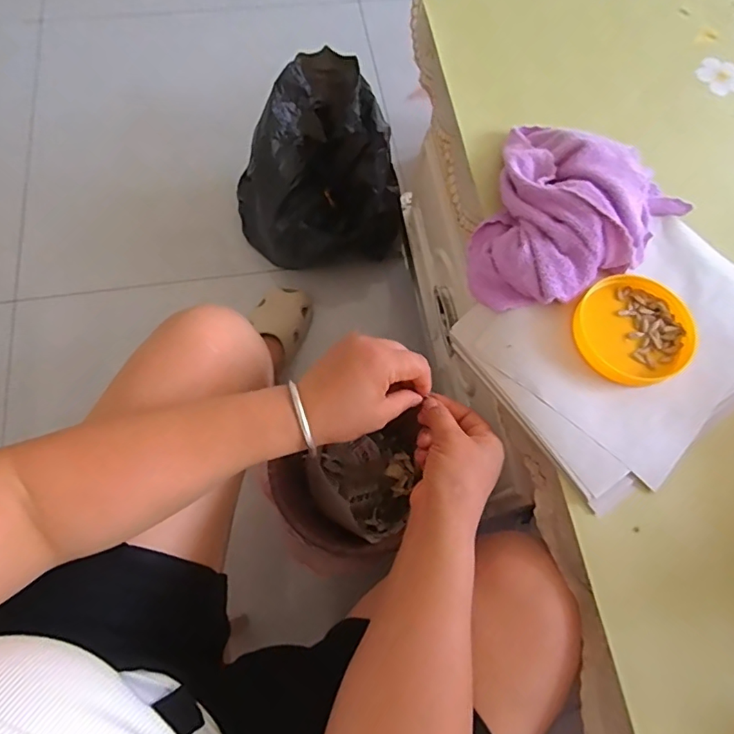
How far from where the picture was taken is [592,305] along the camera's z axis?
45.4cm

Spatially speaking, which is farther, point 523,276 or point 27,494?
point 523,276

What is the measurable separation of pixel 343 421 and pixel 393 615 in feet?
0.47

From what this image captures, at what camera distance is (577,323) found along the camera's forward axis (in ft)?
1.47

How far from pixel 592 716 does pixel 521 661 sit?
2.79 inches

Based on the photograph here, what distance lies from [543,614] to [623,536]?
0.09 m

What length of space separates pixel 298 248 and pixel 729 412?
723 millimetres

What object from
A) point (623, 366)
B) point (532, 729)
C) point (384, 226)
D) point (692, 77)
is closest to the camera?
point (532, 729)

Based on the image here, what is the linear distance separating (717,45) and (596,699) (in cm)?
71.4

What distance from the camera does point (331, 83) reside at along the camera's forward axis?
3.246 ft

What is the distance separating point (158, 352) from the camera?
1.442 feet

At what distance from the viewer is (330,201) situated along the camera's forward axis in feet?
3.14

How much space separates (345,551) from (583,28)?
0.69m

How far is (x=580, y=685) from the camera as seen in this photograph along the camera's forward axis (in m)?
0.38

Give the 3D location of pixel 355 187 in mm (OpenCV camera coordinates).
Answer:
(-20, -321, 915)

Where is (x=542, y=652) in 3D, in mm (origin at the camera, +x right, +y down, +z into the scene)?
(128, 208, 373)

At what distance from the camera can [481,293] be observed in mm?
471

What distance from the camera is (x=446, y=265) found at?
763mm

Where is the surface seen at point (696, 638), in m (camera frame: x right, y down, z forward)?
(0.242, 0.200, 0.376)

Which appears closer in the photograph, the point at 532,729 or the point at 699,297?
the point at 532,729

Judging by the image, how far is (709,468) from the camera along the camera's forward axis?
1.374 feet

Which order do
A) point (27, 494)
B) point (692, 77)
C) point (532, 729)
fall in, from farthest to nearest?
point (692, 77), point (532, 729), point (27, 494)
